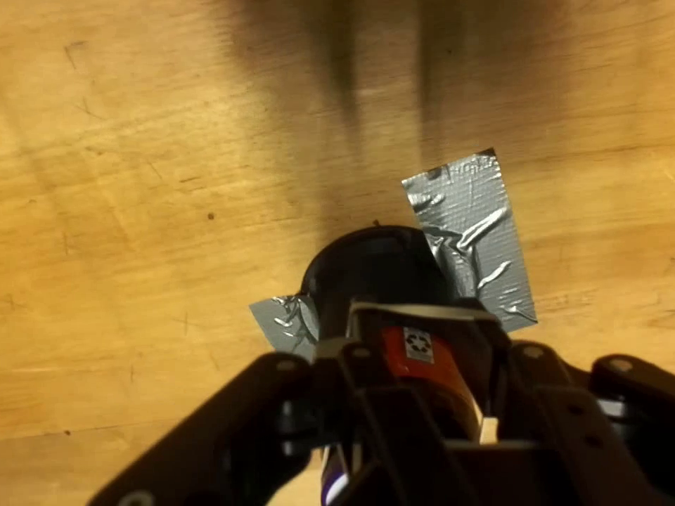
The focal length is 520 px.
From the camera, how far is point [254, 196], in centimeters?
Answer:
Roughly 28.3 cm.
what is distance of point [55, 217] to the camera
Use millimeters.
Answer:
Roughly 293 mm.
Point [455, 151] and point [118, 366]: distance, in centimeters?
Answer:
Roughly 27.0 cm.
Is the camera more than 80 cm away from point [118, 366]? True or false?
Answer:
False.
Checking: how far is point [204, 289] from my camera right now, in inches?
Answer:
Roughly 12.6 in.
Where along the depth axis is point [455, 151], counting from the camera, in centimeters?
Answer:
Roughly 26.6 cm.
